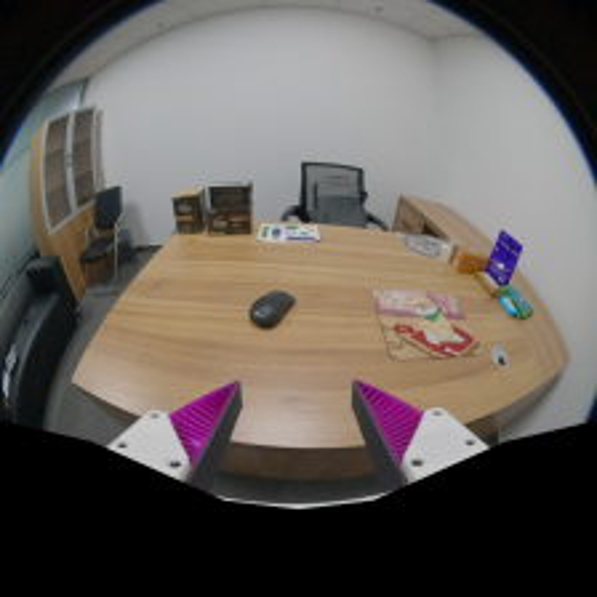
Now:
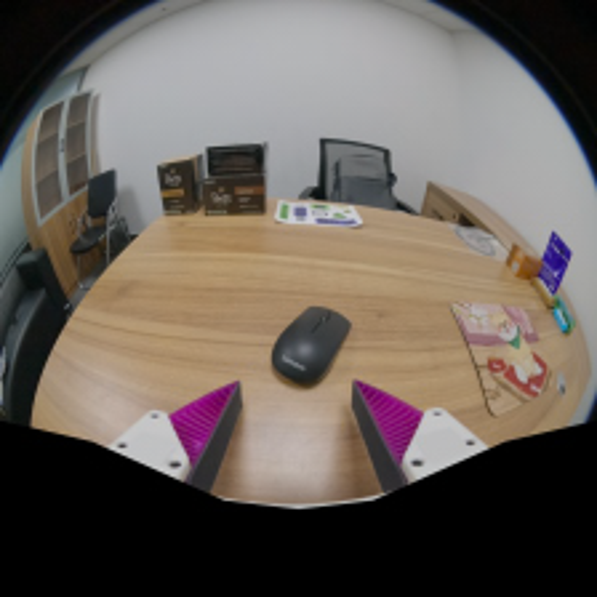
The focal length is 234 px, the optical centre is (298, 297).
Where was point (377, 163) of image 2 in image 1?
[350, 183]
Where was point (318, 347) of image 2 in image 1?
[272, 309]
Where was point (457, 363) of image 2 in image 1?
[366, 324]
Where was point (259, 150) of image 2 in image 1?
[246, 190]
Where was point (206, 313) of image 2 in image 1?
[214, 295]
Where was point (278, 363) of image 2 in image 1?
[252, 316]
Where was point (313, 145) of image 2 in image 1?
[296, 167]
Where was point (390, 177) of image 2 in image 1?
[362, 194]
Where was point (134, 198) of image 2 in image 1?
[138, 213]
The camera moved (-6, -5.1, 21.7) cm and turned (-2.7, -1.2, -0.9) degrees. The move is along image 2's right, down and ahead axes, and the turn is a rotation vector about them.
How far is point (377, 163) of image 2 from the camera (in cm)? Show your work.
Match in image 1: (350, 183)
Lens distortion: too large to triangulate
Depth by eye ≈ 104.3 cm
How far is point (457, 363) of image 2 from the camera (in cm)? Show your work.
Match in image 1: (366, 324)
Lens distortion: too large to triangulate
Depth by eye ≈ 24.2 cm
